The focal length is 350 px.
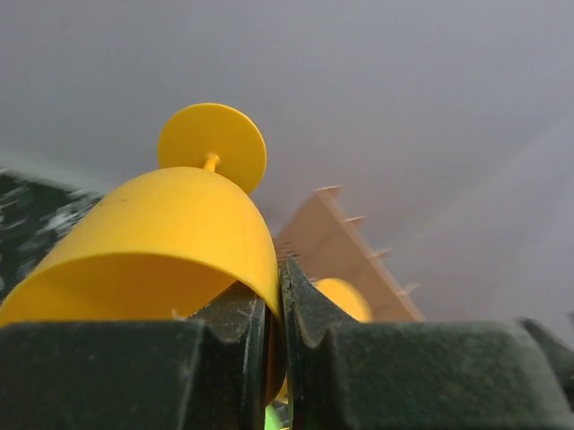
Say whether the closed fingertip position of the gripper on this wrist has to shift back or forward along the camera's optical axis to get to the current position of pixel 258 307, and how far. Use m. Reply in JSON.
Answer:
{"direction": "back", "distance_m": 0.062}

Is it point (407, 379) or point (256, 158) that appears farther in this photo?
point (256, 158)

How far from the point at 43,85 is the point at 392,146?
700mm

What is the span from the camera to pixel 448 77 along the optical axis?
0.71m

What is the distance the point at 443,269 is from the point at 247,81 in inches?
28.58

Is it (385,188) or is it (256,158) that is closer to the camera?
(256,158)

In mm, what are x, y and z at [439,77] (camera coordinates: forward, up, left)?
(707, 284, -323)

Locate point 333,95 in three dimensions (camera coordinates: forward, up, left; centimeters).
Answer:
(69.5, 24.2, -10.4)

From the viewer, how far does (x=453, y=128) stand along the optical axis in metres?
0.81

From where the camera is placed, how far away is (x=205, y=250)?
0.10 m

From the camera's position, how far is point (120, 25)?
0.54 m

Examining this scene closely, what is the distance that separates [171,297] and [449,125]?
0.81m

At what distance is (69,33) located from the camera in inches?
20.95

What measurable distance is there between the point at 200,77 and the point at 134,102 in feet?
0.42

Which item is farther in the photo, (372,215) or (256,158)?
(372,215)

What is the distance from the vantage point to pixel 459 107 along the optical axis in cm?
76.8

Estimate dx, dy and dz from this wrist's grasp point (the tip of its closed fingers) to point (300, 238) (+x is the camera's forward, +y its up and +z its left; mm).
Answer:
(564, -24, -43)

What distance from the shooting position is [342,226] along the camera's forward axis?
64.2cm

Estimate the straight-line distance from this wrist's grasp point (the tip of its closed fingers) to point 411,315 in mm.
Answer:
500

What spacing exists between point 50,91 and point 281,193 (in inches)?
19.73

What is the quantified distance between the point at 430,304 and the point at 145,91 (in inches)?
34.69

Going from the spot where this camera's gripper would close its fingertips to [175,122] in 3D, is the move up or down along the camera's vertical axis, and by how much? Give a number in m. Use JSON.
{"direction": "up", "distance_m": 0.079}

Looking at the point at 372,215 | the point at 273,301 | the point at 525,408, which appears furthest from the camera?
the point at 372,215

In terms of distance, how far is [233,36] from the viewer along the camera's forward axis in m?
0.58

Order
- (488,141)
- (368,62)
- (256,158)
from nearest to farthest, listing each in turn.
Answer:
(256,158), (368,62), (488,141)

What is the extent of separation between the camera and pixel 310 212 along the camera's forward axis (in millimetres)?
687

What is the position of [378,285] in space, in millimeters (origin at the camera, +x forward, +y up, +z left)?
(609, -118, -169)
